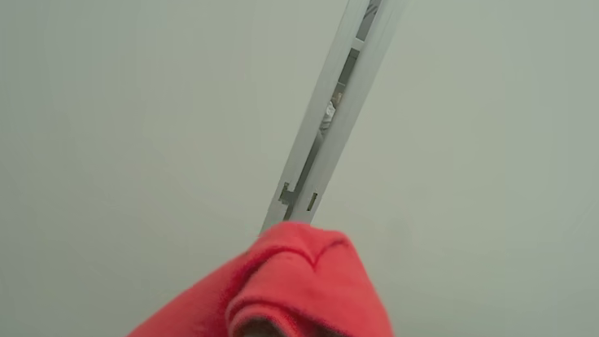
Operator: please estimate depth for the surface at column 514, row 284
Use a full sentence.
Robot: From the lens, the surface at column 514, row 284 is about 88.4 cm away.
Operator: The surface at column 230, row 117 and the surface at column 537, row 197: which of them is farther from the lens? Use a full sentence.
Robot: As for the surface at column 230, row 117 and the surface at column 537, row 197, the farther away is the surface at column 537, row 197.
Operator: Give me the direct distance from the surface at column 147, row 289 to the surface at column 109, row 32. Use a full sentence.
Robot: The surface at column 109, row 32 lies at a distance from the surface at column 147, row 289 of about 41.5 cm.
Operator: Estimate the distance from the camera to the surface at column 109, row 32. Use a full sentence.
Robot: The z-distance from the camera to the surface at column 109, row 32 is 56.3 cm.
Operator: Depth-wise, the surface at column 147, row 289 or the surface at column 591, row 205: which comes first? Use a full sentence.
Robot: Between the surface at column 147, row 289 and the surface at column 591, row 205, the one that comes first in depth is the surface at column 147, row 289.
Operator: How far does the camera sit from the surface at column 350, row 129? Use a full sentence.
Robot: The depth of the surface at column 350, row 129 is 69.8 cm.
